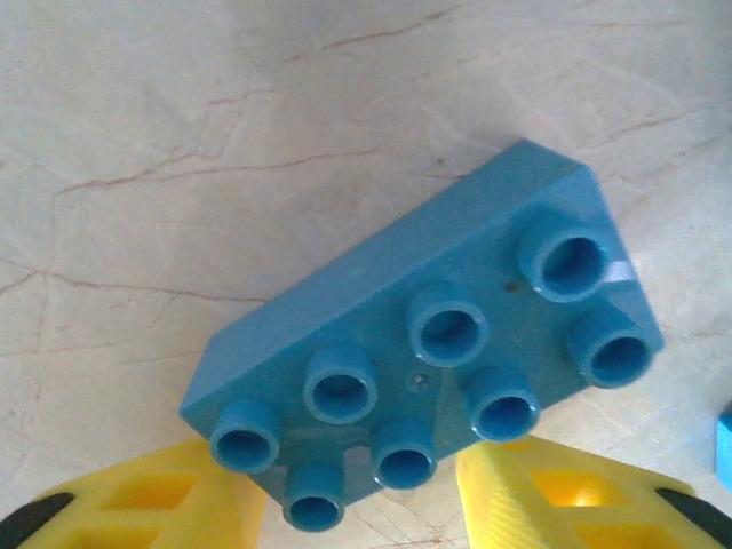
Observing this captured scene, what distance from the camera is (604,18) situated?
0.061 m

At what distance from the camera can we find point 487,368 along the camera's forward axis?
0.204 feet

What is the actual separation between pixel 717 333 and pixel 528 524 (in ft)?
0.189

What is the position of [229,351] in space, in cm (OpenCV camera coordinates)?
(-2.0, 1.2, 6.9)

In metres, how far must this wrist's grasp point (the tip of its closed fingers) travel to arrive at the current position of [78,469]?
0.060

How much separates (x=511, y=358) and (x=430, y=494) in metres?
0.055

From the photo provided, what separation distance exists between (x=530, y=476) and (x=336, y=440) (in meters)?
0.030

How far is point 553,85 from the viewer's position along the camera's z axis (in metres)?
0.065

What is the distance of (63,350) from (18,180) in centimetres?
3.1

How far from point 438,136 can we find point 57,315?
2.79 inches

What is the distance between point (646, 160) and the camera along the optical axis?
70 mm

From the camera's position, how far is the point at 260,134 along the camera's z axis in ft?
0.216

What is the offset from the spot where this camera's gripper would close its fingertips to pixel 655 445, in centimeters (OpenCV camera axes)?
(6.4, 0.2, 0.5)

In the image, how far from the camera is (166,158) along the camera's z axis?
6.7 cm

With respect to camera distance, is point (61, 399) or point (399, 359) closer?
point (399, 359)

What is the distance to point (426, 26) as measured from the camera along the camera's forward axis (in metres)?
0.061

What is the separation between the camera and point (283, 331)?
0.064 m

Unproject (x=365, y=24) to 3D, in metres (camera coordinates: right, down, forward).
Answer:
(0.001, -0.034, 0.060)

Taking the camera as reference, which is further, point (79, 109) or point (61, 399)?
point (61, 399)

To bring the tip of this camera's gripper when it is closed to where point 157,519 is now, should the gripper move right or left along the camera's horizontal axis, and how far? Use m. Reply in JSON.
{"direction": "left", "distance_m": 0.027}

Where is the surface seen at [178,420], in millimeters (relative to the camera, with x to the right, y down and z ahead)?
(-36, 29, 89)

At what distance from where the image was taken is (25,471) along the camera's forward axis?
3.66 inches

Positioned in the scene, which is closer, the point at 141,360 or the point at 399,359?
the point at 399,359
